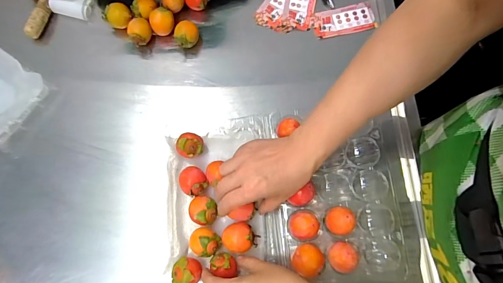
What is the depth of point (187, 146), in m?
0.45
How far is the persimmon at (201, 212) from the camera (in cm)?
44.9
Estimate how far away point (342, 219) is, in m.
0.41
